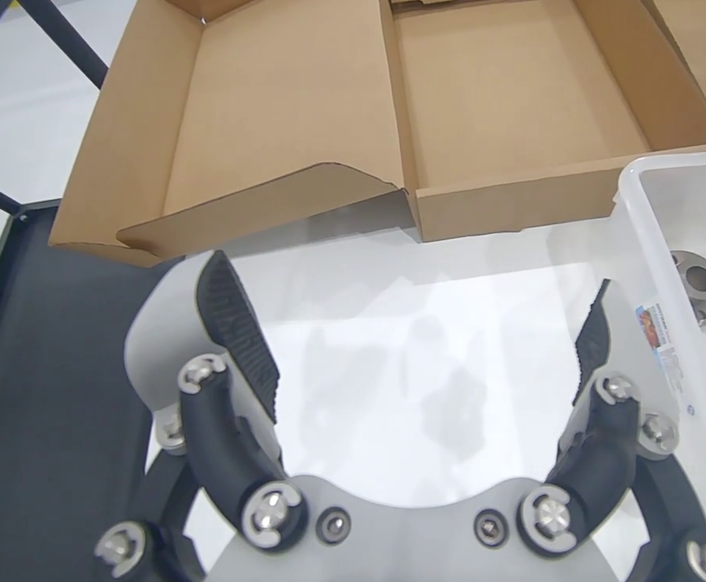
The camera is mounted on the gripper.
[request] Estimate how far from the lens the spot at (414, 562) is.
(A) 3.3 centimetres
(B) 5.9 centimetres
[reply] (B) 5.9 centimetres
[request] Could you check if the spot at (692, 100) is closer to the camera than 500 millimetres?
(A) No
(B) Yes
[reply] (B) Yes
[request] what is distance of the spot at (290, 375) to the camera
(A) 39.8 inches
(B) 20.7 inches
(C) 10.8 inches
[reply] (C) 10.8 inches
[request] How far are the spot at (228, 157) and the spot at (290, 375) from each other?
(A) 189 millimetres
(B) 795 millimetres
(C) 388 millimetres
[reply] (A) 189 millimetres
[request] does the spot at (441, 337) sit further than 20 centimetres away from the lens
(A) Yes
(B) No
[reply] (A) Yes
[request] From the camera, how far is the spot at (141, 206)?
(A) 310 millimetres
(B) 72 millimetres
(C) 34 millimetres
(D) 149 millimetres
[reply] (A) 310 millimetres
